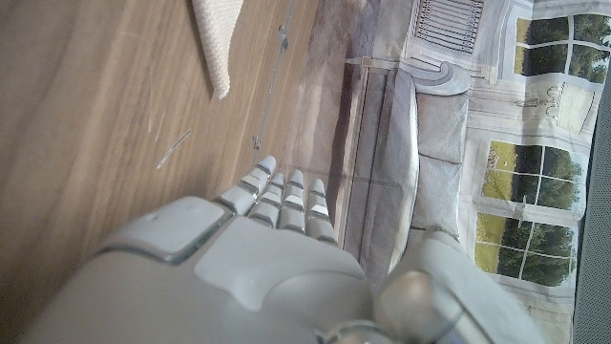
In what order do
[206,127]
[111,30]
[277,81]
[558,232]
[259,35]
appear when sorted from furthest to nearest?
[558,232], [277,81], [259,35], [206,127], [111,30]

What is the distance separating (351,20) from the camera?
620mm

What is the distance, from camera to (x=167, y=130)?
139 millimetres

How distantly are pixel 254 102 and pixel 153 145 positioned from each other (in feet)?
0.591

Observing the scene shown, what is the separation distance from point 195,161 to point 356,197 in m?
0.480

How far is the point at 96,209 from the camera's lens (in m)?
0.103

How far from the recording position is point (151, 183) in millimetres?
135

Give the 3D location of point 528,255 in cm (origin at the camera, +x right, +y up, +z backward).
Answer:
(59.7, -19.2, -57.8)

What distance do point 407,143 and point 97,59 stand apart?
23.81 inches

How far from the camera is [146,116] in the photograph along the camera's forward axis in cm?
12.0

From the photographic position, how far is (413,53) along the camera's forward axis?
0.597 m

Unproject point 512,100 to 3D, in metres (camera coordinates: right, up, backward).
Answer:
(0.583, 0.208, -0.609)

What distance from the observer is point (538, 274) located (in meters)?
0.574

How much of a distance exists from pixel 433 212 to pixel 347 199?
0.233m

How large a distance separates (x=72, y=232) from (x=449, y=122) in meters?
0.751

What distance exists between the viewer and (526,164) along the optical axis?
22.81 inches

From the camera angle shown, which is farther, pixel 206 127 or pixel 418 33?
pixel 418 33

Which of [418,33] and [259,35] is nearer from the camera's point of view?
[259,35]

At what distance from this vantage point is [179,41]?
0.433ft

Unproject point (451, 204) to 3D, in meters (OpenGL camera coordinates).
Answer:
(0.400, -0.067, -0.598)

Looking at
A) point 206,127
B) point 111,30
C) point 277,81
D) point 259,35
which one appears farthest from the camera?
point 277,81

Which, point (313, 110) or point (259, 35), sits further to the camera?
point (313, 110)

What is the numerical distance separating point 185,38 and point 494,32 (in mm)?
850
